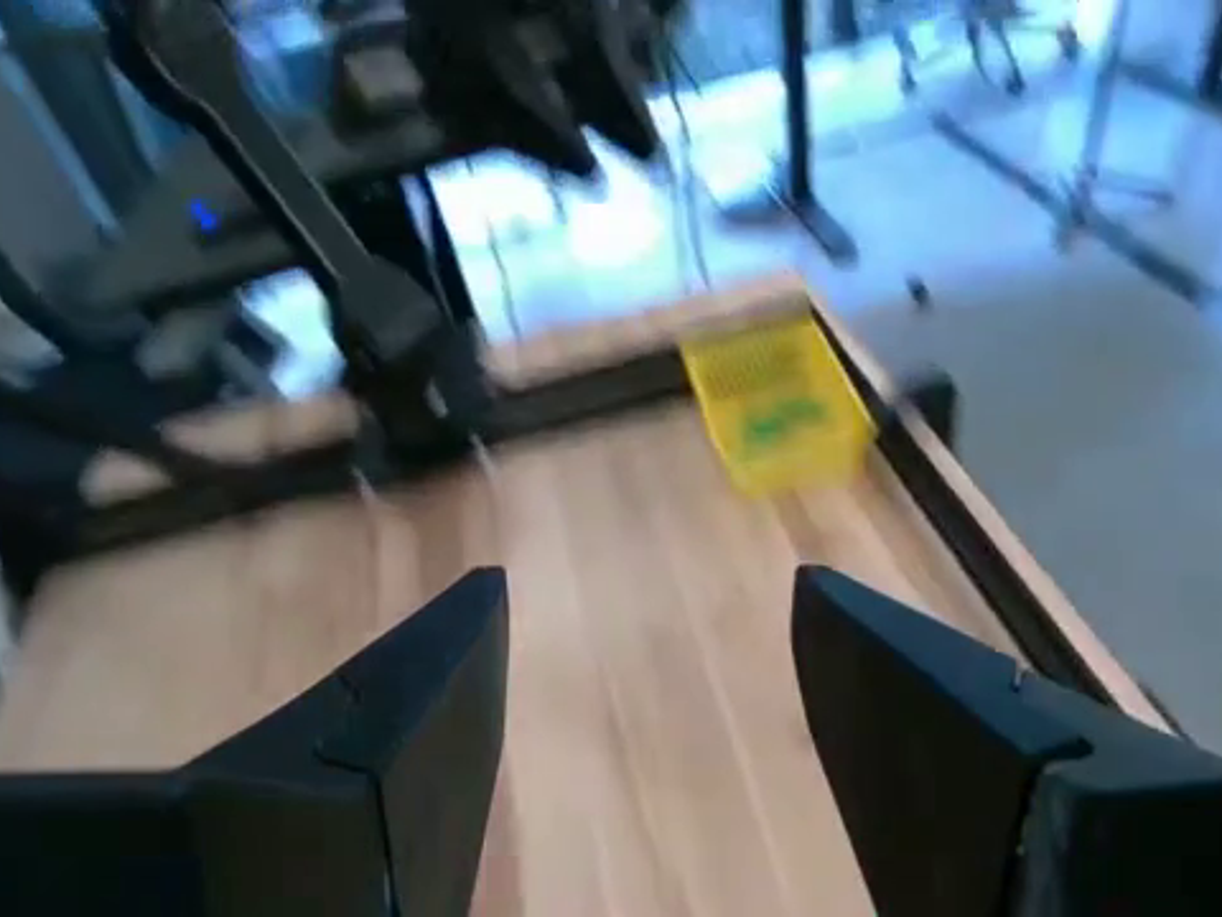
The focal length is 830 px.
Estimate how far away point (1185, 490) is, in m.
1.569
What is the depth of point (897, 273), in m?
2.322
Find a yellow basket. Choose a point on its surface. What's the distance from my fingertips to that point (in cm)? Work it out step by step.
Where the fingertips would meet: at (664, 598), depth ≈ 10.9 cm
Yellow basket: at (780, 403), depth ≈ 70.3 cm
Ahead = object depth - fingertip depth = 70.3 - 10.9 = 59.4 cm
Right of the fingertips ≈ 15.7 cm
Down from the fingertips ≈ -6.5 cm
Straight-line distance = sqrt(ahead^2 + right^2 + down^2) = sqrt(59.4^2 + 15.7^2 + (-6.5)^2) = 61.8 cm
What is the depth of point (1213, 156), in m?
2.440
